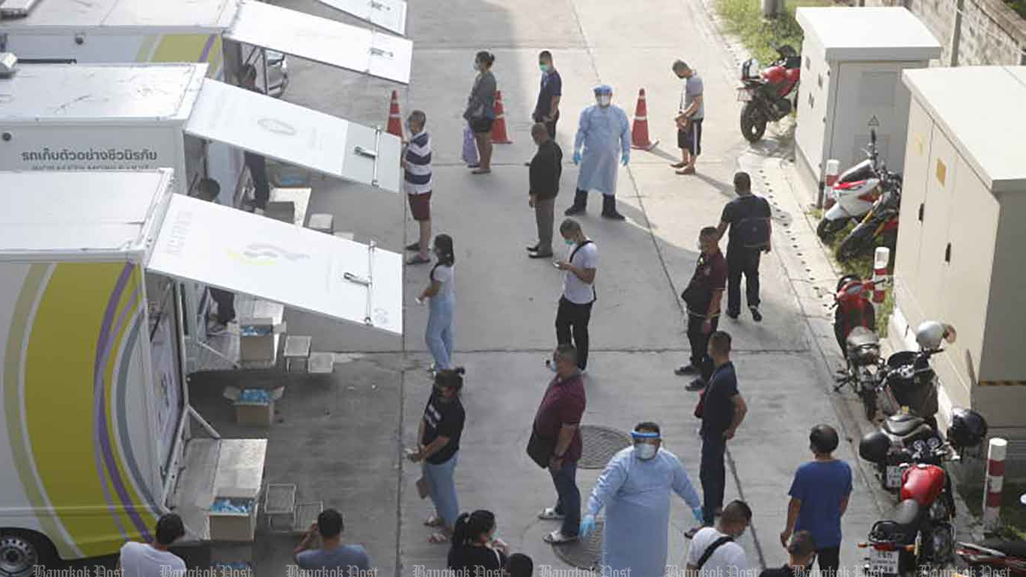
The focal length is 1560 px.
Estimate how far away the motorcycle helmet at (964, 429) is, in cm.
1160.9
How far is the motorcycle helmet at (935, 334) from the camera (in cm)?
1235.2
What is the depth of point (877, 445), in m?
11.30
